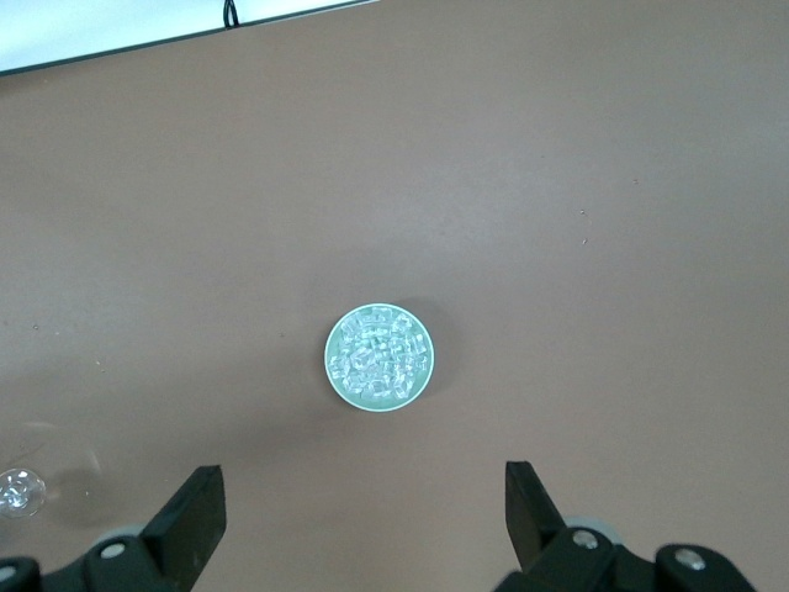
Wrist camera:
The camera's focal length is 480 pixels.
<question>Give the straight-line distance between the pale green bowl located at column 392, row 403 and the tool tip.
A) 17 inches
B) 38 inches
C) 82 inches
D) 179 inches</question>
<answer>A) 17 inches</answer>
